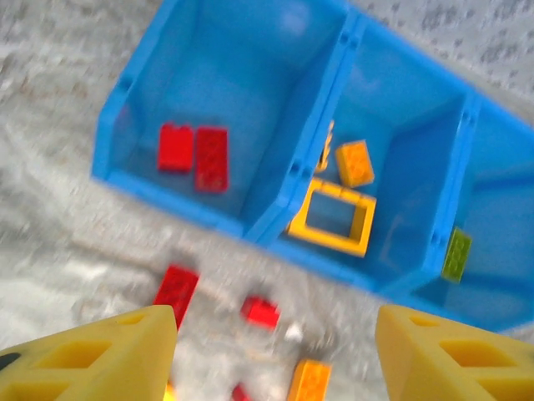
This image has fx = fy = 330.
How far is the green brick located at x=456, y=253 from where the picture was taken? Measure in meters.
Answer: about 0.428 m
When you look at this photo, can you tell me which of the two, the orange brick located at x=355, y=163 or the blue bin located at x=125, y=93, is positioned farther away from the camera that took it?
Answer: the orange brick
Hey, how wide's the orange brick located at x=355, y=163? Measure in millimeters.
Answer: about 40 mm
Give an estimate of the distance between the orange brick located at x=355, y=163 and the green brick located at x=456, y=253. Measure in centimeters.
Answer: about 18.7 cm
